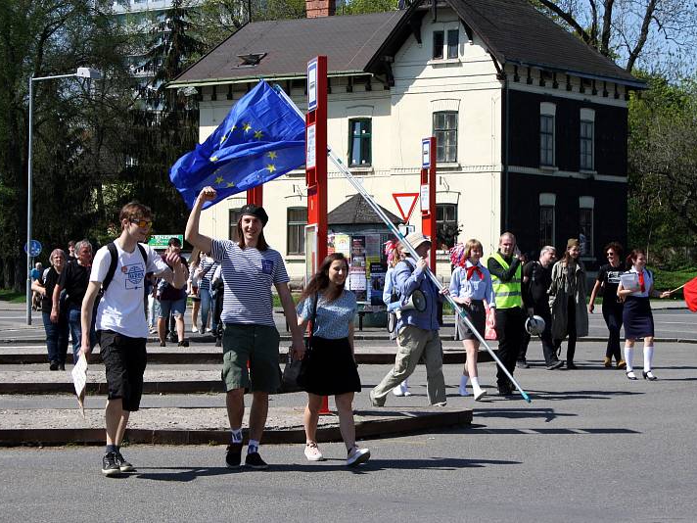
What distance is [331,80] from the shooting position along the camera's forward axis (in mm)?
47825

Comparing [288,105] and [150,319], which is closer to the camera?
[288,105]

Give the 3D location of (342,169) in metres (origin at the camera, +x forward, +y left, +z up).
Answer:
(12.45, 0.06, 0.92)

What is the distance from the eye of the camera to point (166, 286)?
21338mm

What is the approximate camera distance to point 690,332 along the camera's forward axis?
27.2m

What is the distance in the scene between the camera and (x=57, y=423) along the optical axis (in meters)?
10.9

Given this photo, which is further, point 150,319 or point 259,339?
point 150,319

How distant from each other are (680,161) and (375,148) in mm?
14762

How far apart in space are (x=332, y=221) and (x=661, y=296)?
1212 centimetres

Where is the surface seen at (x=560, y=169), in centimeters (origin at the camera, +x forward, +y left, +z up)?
(4768, -820, 354)

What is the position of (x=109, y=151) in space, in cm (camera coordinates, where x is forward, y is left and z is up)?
(5859, 1133, 521)

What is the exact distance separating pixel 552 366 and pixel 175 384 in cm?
635

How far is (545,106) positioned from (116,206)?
23.5 metres

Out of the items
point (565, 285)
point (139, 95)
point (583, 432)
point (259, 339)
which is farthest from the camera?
point (139, 95)

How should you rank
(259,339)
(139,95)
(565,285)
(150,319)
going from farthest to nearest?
(139,95), (150,319), (565,285), (259,339)

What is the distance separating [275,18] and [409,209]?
40.4 metres

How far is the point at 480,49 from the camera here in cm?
4504

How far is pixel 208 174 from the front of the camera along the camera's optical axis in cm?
1287

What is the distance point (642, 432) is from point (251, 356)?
4.12 m

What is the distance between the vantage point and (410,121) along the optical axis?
4635cm

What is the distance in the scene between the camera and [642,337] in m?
16.5

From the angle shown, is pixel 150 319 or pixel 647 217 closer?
pixel 150 319

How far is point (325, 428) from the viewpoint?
10753mm
